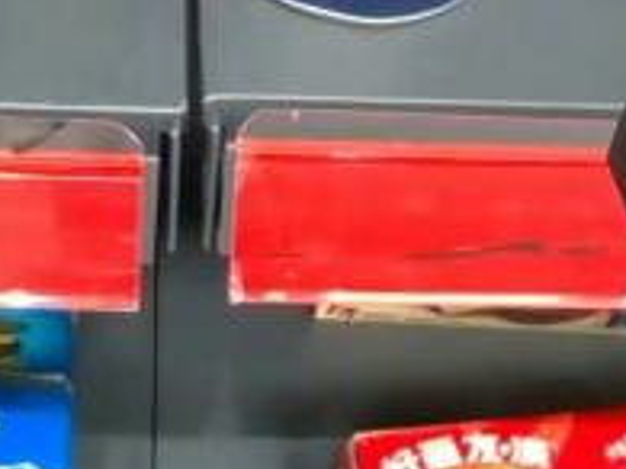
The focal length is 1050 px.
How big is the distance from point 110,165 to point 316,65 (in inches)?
2.24

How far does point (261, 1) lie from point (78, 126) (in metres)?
0.059

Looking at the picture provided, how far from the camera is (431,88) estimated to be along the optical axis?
25.7 cm

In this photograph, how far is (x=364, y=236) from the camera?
0.256 m

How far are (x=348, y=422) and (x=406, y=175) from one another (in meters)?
0.412

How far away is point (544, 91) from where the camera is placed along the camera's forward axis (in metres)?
0.261

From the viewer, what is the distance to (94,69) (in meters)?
0.243

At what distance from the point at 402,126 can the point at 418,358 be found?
432mm

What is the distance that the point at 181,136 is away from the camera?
0.806 feet

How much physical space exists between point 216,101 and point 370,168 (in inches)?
1.54

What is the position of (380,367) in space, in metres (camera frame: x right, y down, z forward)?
(0.039, 0.081, 0.662)

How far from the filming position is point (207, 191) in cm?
25.0

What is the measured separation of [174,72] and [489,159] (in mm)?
76

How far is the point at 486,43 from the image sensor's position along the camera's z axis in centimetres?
26.7

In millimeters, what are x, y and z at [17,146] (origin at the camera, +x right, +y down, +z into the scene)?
(-68, -20, 234)

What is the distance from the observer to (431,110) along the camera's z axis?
254 mm

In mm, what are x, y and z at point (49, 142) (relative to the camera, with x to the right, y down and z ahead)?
(-61, -21, 236)

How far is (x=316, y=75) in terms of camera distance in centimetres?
25.3
